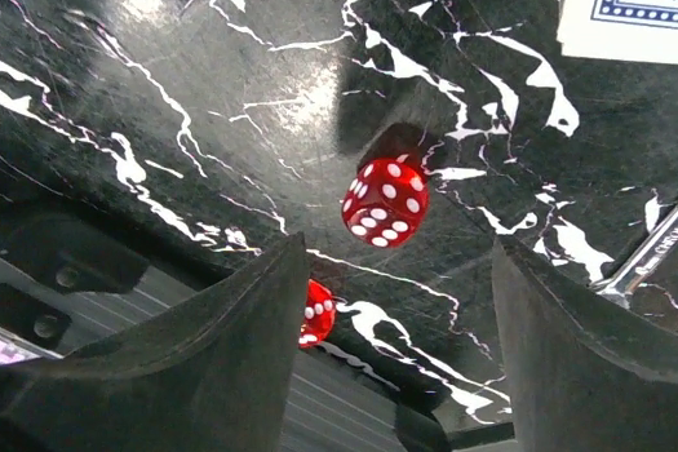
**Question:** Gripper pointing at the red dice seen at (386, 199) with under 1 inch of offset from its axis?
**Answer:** yes

